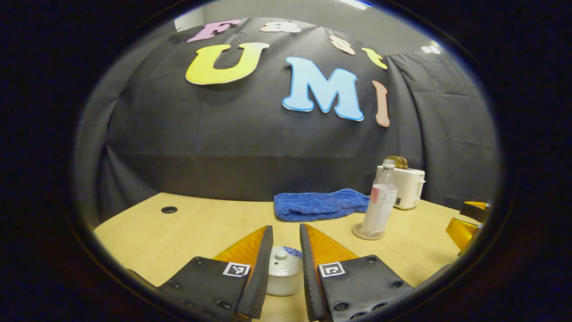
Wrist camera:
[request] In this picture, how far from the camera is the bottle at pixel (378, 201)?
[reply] approximately 0.259 meters
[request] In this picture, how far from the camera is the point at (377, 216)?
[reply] approximately 0.259 meters
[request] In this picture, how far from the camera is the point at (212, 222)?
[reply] approximately 0.319 meters
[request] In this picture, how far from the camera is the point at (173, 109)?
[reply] approximately 0.387 meters
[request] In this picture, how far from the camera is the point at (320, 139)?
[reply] approximately 0.541 meters
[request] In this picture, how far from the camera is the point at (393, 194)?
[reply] approximately 0.242 meters
